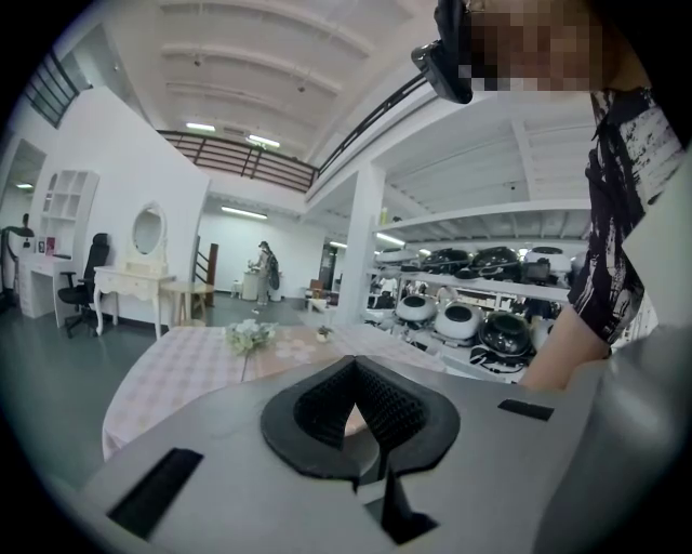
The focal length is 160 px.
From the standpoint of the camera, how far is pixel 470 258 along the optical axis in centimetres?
101.0

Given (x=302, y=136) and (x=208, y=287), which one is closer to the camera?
(x=208, y=287)

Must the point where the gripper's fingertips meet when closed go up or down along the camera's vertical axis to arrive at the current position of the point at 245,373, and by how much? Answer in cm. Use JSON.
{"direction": "down", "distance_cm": 26.5}

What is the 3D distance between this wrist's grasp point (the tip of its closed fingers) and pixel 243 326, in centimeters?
65.1

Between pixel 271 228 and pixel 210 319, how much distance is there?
299.3cm

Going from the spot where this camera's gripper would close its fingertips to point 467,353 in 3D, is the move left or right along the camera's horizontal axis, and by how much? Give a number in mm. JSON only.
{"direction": "right", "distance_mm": 618}

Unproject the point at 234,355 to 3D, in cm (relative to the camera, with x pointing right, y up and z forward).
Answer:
(-43.8, -29.9, 50.4)

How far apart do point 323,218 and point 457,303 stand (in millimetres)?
4118

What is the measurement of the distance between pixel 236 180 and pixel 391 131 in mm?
3265

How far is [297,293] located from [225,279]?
7.000ft

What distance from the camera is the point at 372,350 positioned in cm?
75.5

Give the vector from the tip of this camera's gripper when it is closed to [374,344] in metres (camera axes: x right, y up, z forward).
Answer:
(0.117, -0.311, 0.714)

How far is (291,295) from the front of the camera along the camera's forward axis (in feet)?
15.96

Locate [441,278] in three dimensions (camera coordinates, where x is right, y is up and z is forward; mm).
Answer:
(573, -18, 962)

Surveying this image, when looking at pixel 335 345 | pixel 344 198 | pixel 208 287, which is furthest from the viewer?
pixel 344 198

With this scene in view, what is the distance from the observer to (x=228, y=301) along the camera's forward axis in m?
3.41

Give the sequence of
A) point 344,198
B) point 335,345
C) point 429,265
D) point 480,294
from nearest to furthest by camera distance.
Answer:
point 335,345
point 429,265
point 344,198
point 480,294

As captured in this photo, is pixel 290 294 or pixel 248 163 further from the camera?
pixel 290 294

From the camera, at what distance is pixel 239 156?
2.81m

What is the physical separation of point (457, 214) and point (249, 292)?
4646 millimetres

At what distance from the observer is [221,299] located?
3.42 meters

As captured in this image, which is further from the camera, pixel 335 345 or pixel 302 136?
pixel 302 136

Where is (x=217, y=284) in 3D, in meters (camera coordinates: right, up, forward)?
(-3.563, -0.222, 3.694)

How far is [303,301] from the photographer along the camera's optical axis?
4.81m

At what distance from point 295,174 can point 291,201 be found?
2.506 ft

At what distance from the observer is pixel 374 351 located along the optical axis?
0.74m

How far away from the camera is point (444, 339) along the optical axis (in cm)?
89.7
